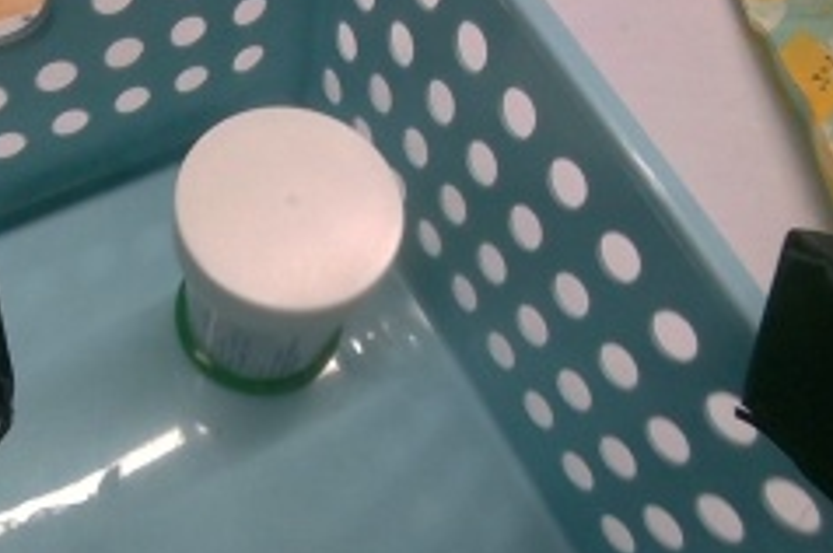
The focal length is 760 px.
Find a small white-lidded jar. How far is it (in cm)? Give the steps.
Location: (285, 246)
Edges: (176, 243), (400, 243)
Size in pixels = 400 - 176 = 224 px
Real size ≈ 3.8 cm
Depth = focal length * real size / size in pixels = 760 * 3.8 / 224 = 12.9 cm
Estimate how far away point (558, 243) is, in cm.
13.4
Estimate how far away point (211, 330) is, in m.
0.154
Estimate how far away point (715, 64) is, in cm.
23.2
